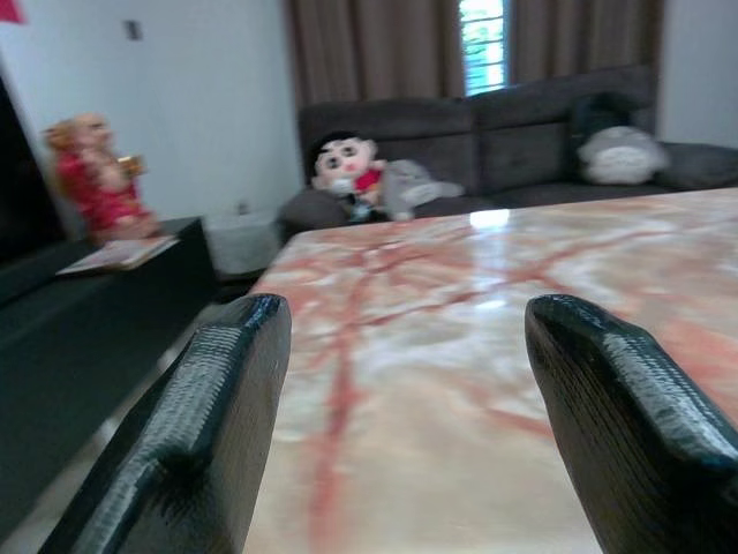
Prompt: Does pixel (x=431, y=455) fall at a range of less than 0.7 m from the camera? (yes/no)
Response: yes

Prompt: need distance pixel (x=307, y=423) to pixel (x=572, y=331)
Response: Straight line: 0.281 m.

Prompt: How do pixel (x=332, y=239) and pixel (x=311, y=466) compare, which is closer to the camera?
Response: Pixel (x=311, y=466) is in front.

Prompt: If you stretched a string from pixel (x=604, y=516) straight to pixel (x=253, y=317), how long would it be?
Response: About 0.065 m, straight-line.

Prompt: Which is the more faraway one, pixel (x=604, y=516) or pixel (x=307, y=423)?
Response: It's pixel (x=307, y=423).

Prompt: Find the depth of pixel (x=572, y=331).
Response: Depth: 0.080 m.

Prompt: What's the straight distance from pixel (x=431, y=455) over to pixel (x=311, y=466)?
Response: Close to 0.075 m.

Prompt: How far does pixel (x=253, y=317) lie from the point of view of this shot?
Response: Close to 0.081 m.

